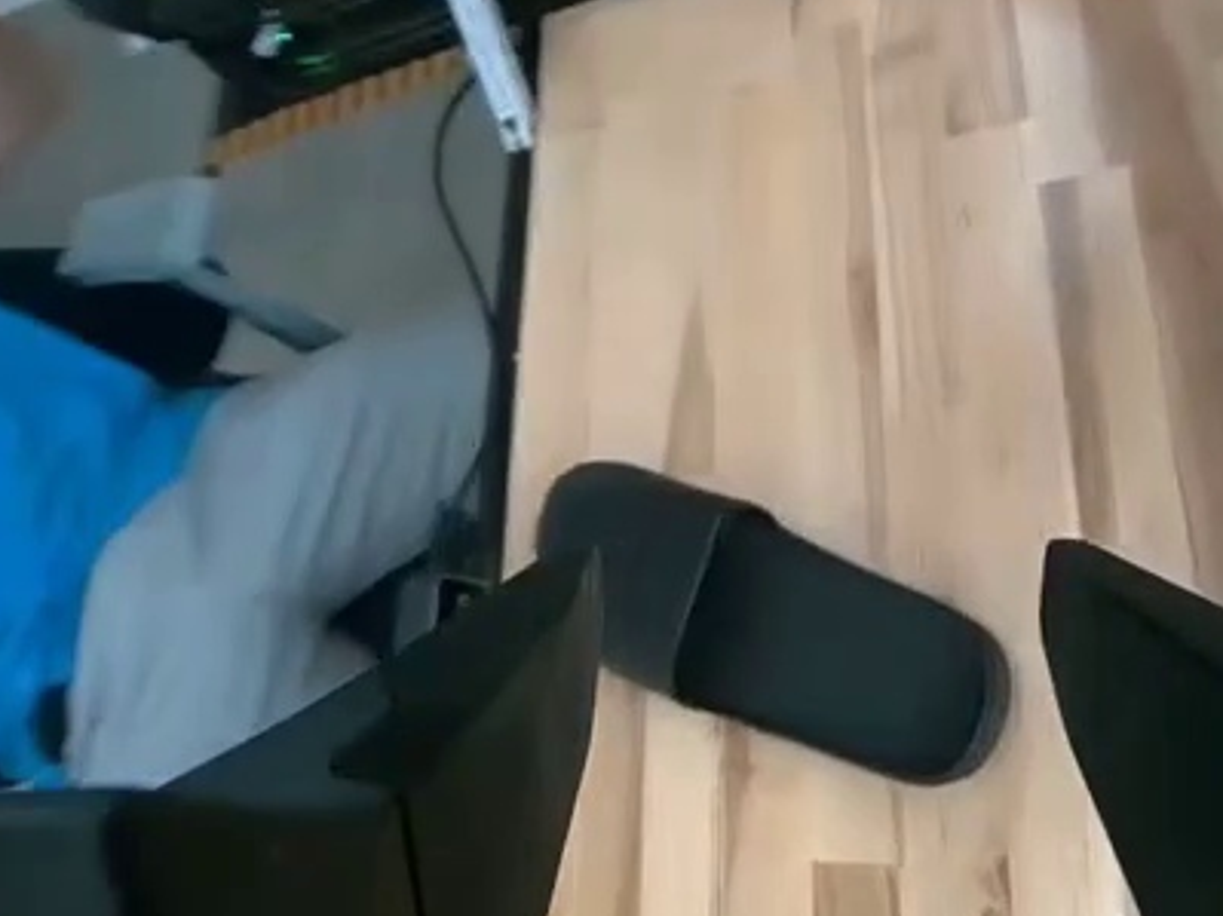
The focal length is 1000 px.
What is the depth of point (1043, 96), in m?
0.52
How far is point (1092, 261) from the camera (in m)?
0.48
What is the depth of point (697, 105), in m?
0.62
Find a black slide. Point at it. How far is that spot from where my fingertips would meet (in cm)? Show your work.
Where the fingertips would meet: at (831, 583), depth ≈ 10.9 cm
Black slide: at (758, 626), depth ≈ 46.3 cm
Forward = object depth - fingertip depth = 46.3 - 10.9 = 35.4 cm
Right of the fingertips ≈ 0.0 cm
Down from the fingertips ≈ 8.0 cm
Distance = √(forward² + right² + down²) = √(35.4² + 0.0² + 8.0²) = 36.3 cm
